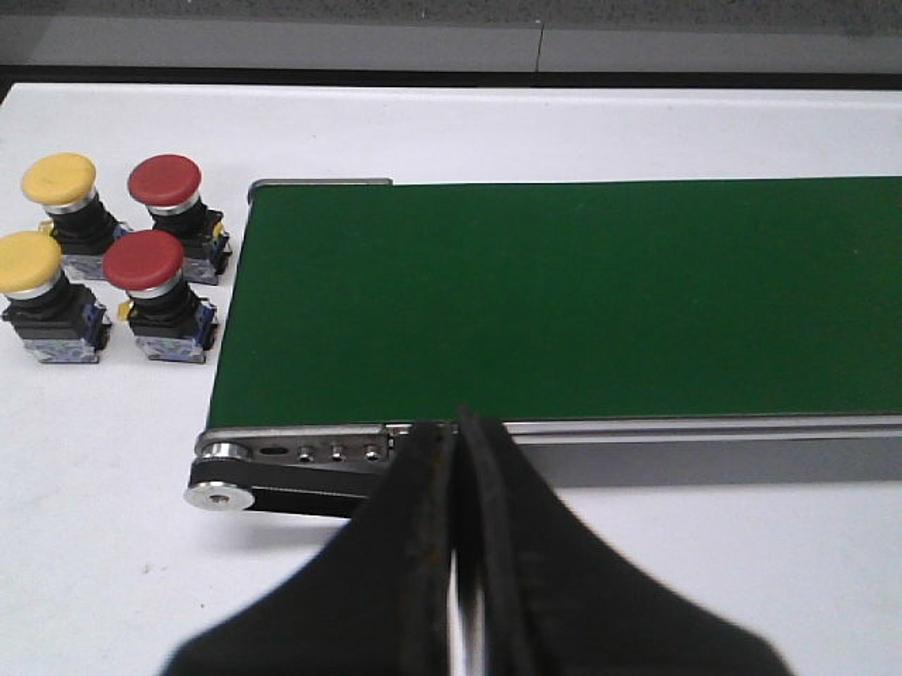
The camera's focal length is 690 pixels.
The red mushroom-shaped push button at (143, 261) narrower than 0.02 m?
no

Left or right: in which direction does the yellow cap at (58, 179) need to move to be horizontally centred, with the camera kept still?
right

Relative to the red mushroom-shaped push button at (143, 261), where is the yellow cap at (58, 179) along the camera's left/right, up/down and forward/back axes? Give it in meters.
left: 0.061 m, up: 0.046 m and forward: 0.035 m

